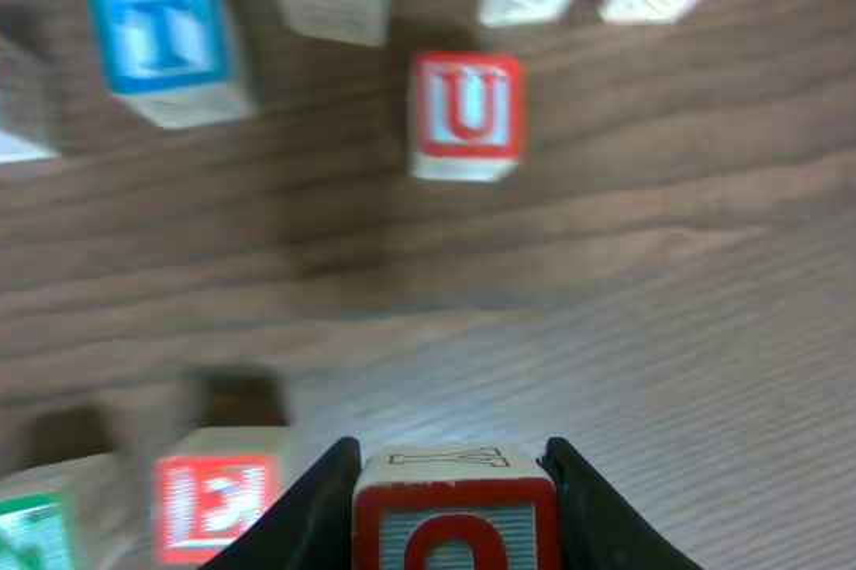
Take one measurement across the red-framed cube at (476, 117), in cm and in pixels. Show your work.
Physical size: about 3.2 cm
Opposite edges: (412, 117), (522, 117)
Size in pixels = 522 - 412 = 110 px
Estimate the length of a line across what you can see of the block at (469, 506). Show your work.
Physical size: about 2.8 cm
Opposite edges: (354, 506), (555, 506)
Size in pixels = 555 - 354 = 201 px
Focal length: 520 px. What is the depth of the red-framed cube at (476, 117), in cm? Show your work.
Distance = focal length * physical size / size in pixels = 520 * 3.2 / 110 = 15.1 cm
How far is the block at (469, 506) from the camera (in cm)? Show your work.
Distance = focal length * physical size / size in pixels = 520 * 2.8 / 201 = 7.2 cm
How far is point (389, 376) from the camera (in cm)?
17.4
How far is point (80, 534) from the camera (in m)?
0.137
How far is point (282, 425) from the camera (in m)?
0.170
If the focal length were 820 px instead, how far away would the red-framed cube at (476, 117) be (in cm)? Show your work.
Distance = focal length * physical size / size in pixels = 820 * 3.2 / 110 = 23.9 cm
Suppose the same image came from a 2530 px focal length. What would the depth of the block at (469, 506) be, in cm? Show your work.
Distance = focal length * physical size / size in pixels = 2530 * 2.8 / 201 = 35.2 cm
